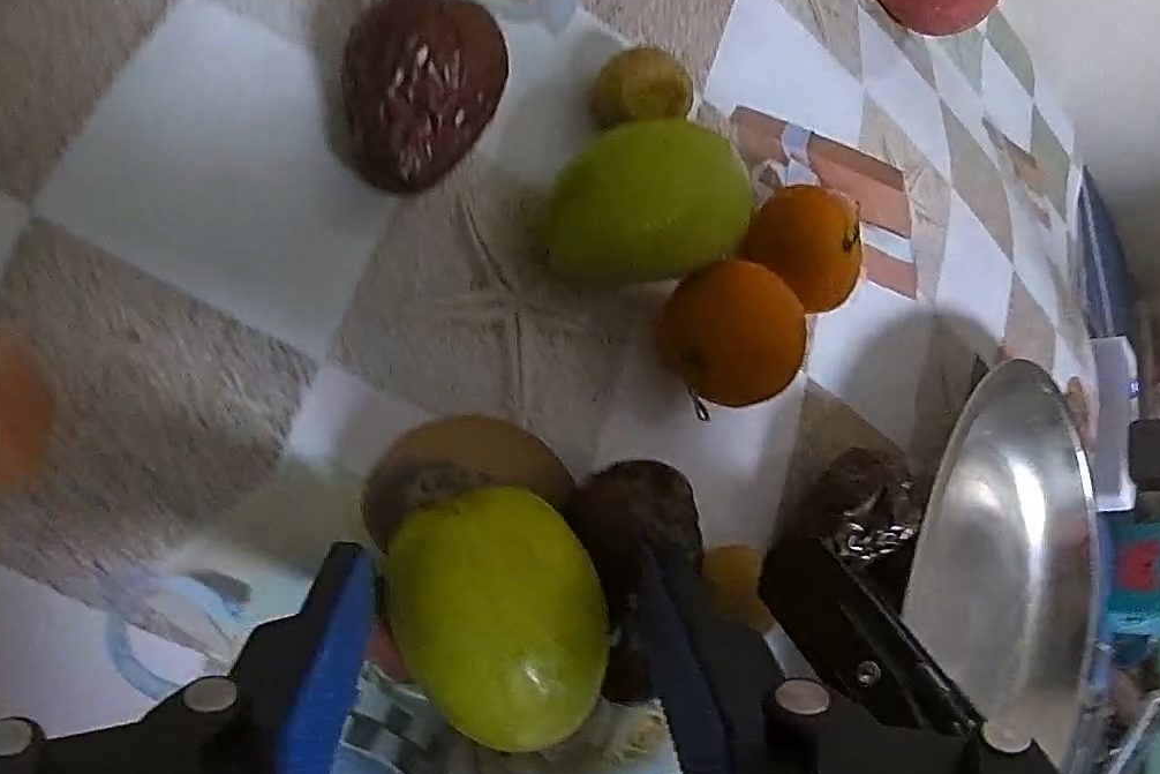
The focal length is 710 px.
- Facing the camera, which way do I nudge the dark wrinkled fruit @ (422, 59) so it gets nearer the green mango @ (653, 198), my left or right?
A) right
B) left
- B) left
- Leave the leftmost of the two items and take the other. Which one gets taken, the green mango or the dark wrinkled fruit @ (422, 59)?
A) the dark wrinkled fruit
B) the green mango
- B) the green mango
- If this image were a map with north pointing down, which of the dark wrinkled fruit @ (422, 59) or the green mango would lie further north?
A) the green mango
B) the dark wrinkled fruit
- A) the green mango
